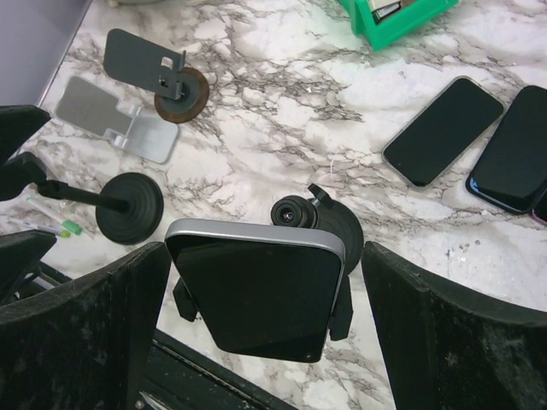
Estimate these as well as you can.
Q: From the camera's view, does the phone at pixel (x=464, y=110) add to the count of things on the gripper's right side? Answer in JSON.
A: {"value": "yes"}
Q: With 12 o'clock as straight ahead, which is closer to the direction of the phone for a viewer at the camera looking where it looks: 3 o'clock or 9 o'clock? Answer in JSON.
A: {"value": "3 o'clock"}
